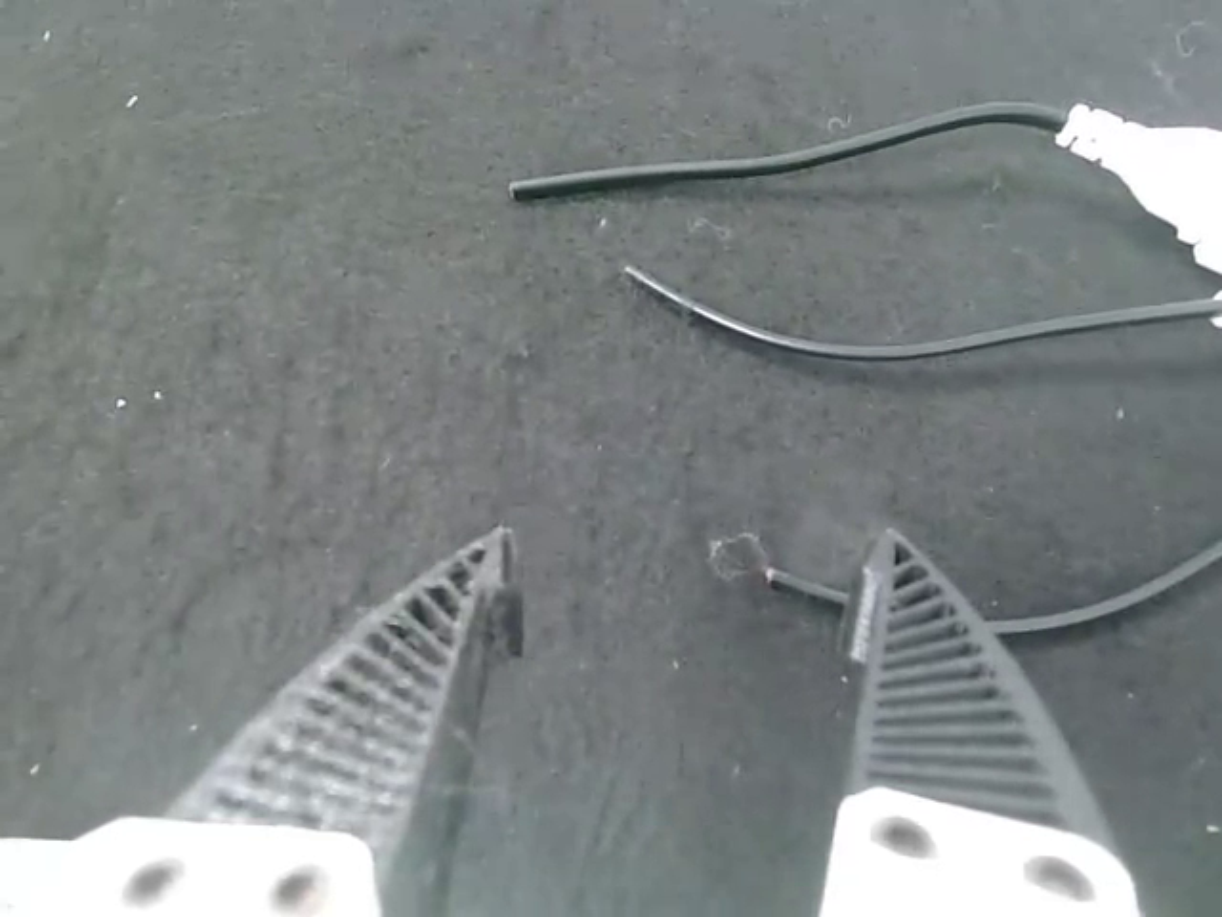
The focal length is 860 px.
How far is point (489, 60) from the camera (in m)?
0.228
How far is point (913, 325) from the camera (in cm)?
19.3
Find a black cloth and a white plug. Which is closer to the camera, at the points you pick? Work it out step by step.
Black cloth: at (289, 289), depth ≈ 20.7 cm
White plug: at (1156, 161), depth ≈ 18.5 cm
Depths: 18.5 < 20.7
Closer to the camera: white plug
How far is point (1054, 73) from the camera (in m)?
0.214
